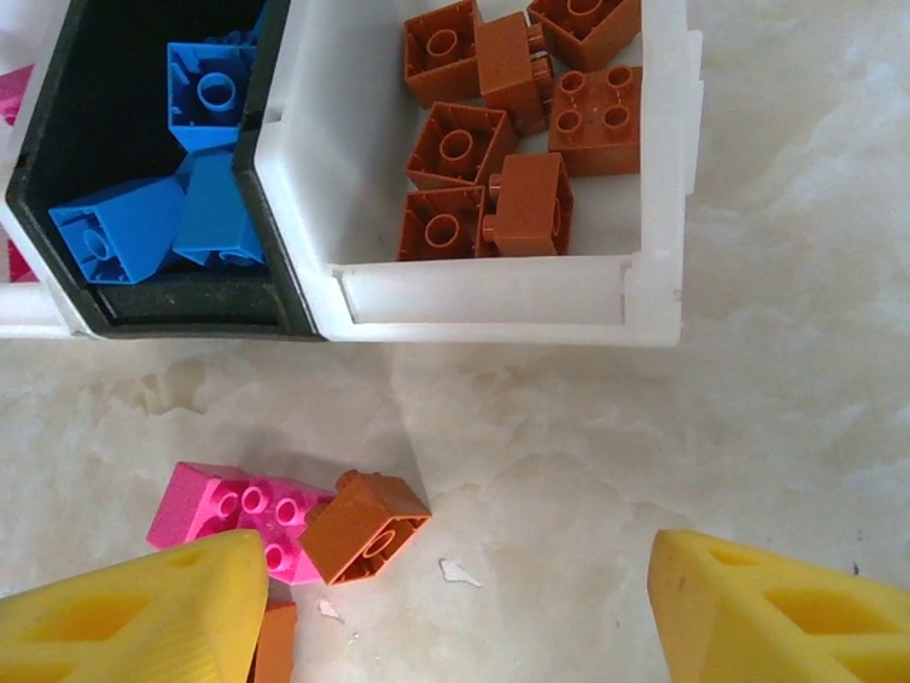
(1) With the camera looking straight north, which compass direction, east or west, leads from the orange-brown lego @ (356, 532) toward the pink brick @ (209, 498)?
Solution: West
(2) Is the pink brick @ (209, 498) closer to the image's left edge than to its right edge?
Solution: Yes
